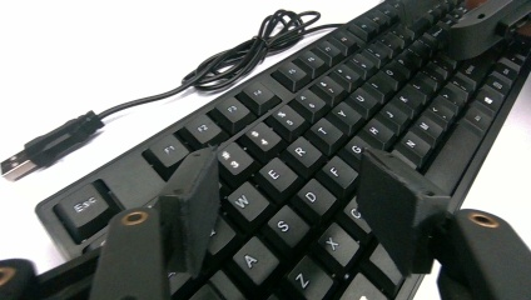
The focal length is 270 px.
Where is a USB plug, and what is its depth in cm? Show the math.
Pixel: (54, 144)
Edges: (45, 135), (57, 158)
Size in pixels = √((57 - 45)² + (158 - 135)²) = 26 px
True size ≈ 1.2 cm
Depth = focal length × true size / size in pixels = 270 × 1.2 / 26 = 12.5 cm
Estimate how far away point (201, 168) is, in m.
0.081
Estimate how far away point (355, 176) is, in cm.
13.0
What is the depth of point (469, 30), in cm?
16.4
